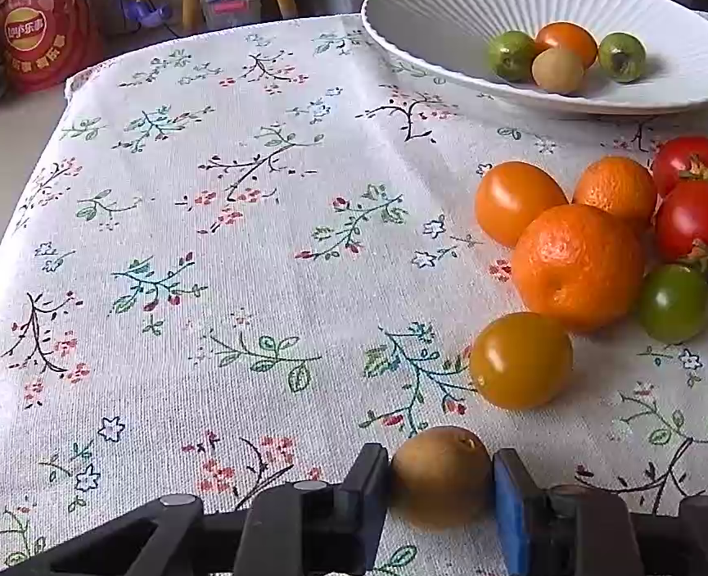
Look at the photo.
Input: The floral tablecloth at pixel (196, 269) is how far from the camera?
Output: About 22.8 cm from the camera.
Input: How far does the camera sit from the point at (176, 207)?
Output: 25.7 cm, roughly.
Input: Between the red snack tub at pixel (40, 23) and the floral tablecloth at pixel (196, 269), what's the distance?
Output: They're about 113.7 cm apart.
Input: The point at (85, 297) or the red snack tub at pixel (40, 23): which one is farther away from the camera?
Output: I'd go with the red snack tub at pixel (40, 23).
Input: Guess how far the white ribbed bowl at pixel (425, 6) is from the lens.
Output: Its depth is about 32.9 cm.
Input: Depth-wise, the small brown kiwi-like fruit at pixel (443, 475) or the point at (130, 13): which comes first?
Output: The small brown kiwi-like fruit at pixel (443, 475), I think.
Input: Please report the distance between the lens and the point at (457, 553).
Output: Roughly 14.4 cm.
